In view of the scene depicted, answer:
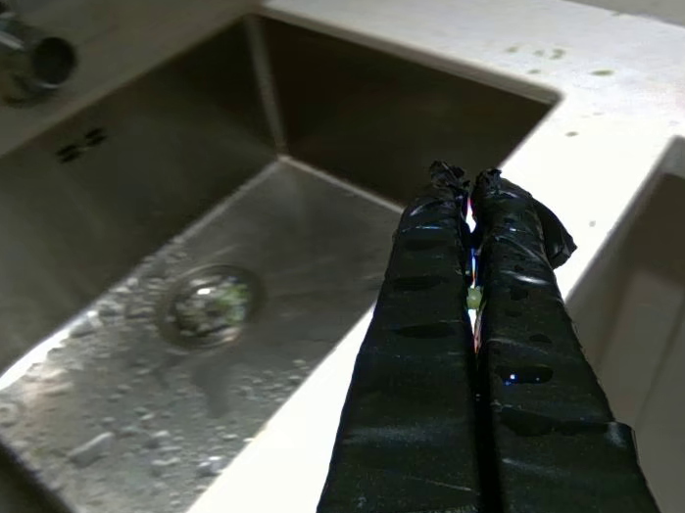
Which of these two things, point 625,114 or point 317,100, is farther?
point 317,100

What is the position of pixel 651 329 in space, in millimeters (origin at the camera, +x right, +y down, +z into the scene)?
(333, 79, 662)

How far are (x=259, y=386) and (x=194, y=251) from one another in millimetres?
210

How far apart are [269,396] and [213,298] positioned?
0.480 feet

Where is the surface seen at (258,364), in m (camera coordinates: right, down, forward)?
(-0.083, 0.110, 0.661)

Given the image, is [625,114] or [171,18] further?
[171,18]

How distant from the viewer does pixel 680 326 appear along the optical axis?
634 mm

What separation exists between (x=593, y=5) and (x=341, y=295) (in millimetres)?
408

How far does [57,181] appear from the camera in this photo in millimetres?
655

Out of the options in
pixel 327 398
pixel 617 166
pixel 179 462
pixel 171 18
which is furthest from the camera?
pixel 171 18

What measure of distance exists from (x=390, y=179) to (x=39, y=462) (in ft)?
1.518

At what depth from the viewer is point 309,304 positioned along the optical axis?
70.4 cm

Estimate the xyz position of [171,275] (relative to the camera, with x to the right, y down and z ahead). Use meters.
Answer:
(-0.195, 0.022, 0.758)

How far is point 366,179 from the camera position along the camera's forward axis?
0.796 metres

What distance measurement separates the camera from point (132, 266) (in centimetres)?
76.3

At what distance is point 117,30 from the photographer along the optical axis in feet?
2.386

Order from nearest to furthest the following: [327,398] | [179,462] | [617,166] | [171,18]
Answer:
[327,398] → [617,166] → [179,462] → [171,18]

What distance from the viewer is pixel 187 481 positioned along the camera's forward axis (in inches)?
23.23

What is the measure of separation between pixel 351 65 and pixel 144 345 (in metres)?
0.373

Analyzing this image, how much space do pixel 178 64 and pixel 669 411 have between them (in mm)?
688

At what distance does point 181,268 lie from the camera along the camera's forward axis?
763mm

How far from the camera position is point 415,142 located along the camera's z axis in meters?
0.705
